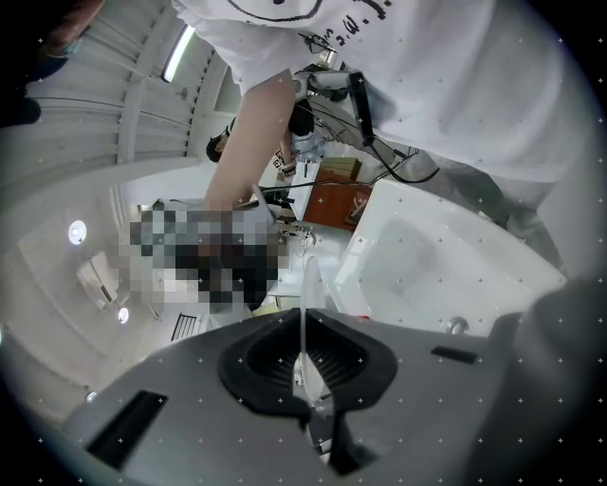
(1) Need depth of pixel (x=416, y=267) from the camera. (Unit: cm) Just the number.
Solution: 31.2
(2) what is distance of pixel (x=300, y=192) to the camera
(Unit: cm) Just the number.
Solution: 110.0
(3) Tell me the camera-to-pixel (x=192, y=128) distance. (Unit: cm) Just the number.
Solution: 222.2
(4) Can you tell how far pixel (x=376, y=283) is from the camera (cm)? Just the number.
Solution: 37.4
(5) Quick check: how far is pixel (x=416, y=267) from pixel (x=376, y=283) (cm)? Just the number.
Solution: 12.0
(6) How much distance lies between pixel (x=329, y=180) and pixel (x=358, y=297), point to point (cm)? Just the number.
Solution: 83.4
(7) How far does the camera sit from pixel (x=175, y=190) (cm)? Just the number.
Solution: 269.3
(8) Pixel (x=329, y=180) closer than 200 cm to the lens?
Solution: yes
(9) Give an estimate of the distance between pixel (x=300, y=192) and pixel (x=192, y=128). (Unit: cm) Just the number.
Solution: 338.0
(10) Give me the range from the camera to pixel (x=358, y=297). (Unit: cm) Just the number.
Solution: 37.4
